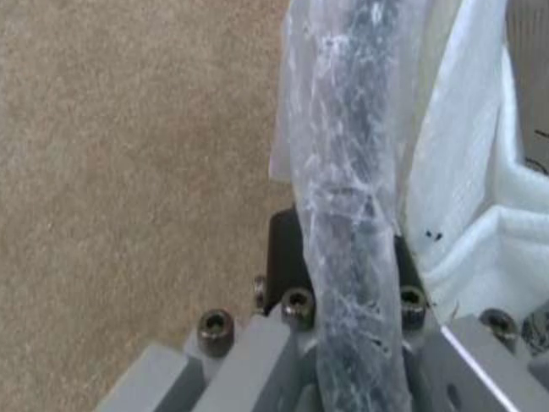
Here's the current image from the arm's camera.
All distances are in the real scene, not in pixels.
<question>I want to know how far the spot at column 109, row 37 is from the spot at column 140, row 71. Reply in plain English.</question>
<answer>Just about 4.5 cm.</answer>
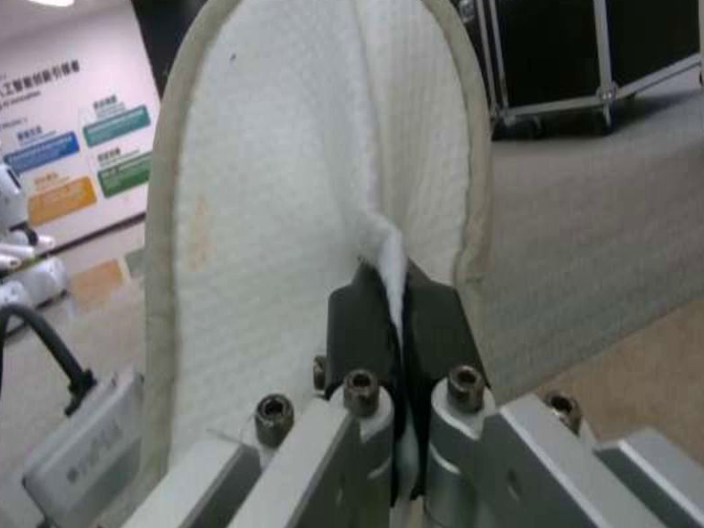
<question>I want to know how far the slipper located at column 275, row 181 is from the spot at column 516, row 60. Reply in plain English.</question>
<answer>Just about 235.0 cm.</answer>
